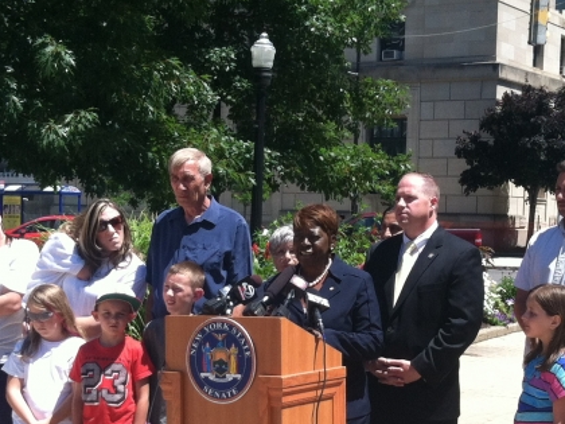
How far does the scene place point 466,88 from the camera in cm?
4809

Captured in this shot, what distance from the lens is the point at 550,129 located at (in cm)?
4490

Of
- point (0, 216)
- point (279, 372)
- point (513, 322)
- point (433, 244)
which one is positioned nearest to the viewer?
point (279, 372)

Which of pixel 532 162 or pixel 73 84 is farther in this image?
pixel 532 162

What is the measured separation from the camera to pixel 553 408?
5.07 m

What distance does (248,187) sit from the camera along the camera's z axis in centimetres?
1739

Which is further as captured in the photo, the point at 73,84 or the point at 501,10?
the point at 501,10

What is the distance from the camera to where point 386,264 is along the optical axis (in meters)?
6.13

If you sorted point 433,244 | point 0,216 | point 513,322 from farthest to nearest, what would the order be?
point 513,322, point 0,216, point 433,244

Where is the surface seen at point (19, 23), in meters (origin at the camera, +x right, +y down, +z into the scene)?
(-2.71, -1.94, 12.75)

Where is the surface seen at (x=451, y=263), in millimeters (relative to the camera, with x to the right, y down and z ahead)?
(826, 249, 5808)

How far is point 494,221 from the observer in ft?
159

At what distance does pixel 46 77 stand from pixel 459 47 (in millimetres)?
37494

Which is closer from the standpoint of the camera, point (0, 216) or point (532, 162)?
point (0, 216)

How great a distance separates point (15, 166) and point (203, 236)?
7069 mm

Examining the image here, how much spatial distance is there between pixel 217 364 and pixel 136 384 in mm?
1357

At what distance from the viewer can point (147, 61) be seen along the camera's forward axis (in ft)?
44.7

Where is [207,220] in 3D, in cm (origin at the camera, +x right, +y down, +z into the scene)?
(-40, 5, 644)

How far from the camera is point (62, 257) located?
6.80 meters

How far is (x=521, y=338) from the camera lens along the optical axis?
1765 centimetres

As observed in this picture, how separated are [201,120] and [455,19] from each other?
110 feet

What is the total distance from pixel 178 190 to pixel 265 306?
1.32 m

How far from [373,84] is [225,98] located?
366 centimetres
